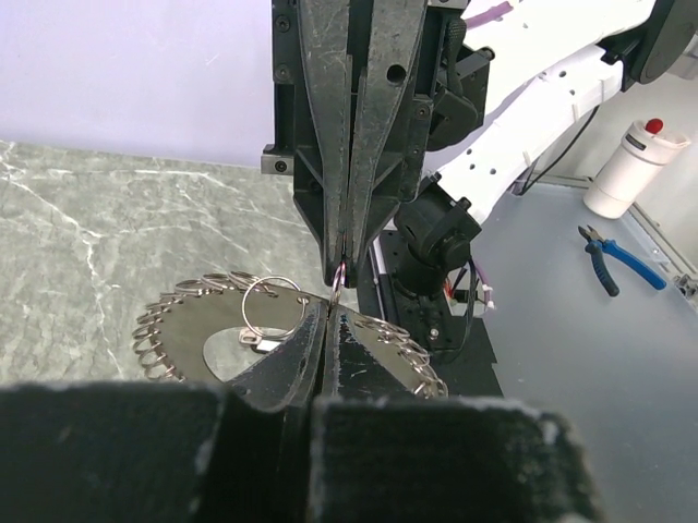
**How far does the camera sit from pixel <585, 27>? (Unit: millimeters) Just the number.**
338

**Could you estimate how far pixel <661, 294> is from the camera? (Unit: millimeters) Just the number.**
657

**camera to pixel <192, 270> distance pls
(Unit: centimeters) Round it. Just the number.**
51

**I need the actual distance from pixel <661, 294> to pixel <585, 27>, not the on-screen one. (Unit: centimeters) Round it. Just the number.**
50

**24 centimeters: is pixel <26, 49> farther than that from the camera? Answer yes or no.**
yes

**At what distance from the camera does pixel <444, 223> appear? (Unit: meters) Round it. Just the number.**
0.44

